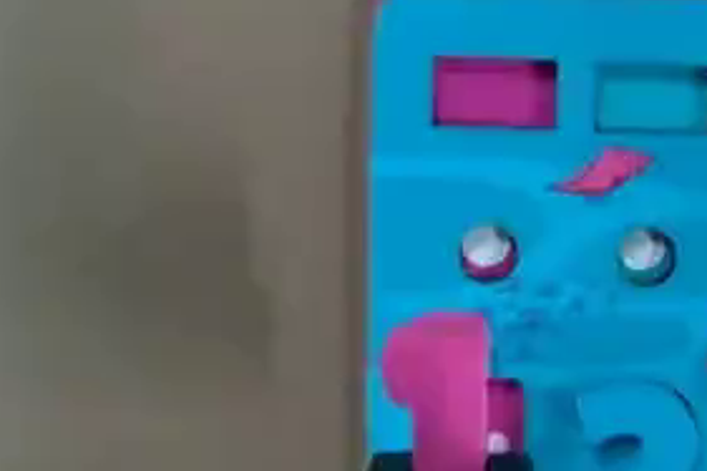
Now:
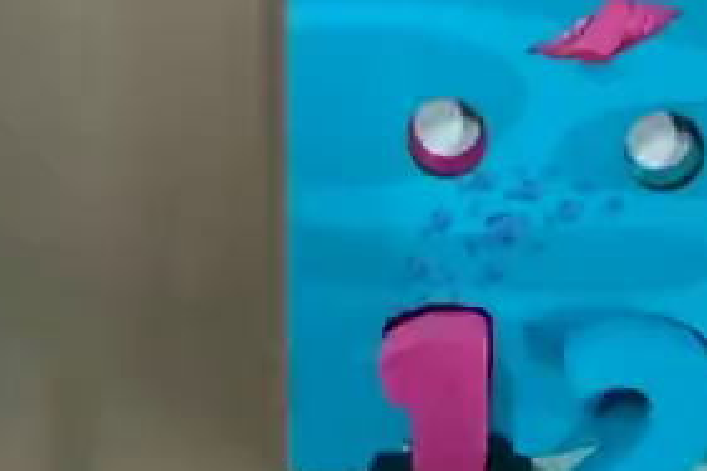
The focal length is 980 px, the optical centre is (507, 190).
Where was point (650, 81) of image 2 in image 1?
[635, 208]
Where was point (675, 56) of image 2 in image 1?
[652, 189]
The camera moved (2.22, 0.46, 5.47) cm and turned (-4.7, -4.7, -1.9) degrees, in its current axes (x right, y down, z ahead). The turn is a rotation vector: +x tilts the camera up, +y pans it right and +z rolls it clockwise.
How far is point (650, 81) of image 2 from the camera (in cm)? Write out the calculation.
Match in image 1: (635, 208)
Lens distortion: small
Without the rotation = (635, 208) rotated by (4.7, 4.7, 1.9) degrees = (719, 133)
Shift in x = 719 - 650 = 69 px
Pixels from centre = 719 - 507 = 212 px
Depth = (focal length × move right - pixels from centre × move ahead) / shift = (980 × 2.22 - 212 × 5.47) / 69 = (2175.6 - 1159.64) / 69 = 1015.96 / 69 = 14.7 cm
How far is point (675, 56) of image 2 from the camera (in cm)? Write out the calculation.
Match in image 1: (652, 189)
Lens distortion: small
Without the rotation = (652, 189) rotated by (4.7, 4.7, 1.9) degrees = (737, 114)
Shift in x = 737 - 675 = 62 px
Pixels from centre = 737 - 507 = 230 px
Depth = (focal length × move right - pixels from centre × move ahead) / shift = (980 × 2.22 - 230 × 5.47) / 62 = (2175.6 - 1258.1) / 62 = 917.5 / 62 = 14.8 cm
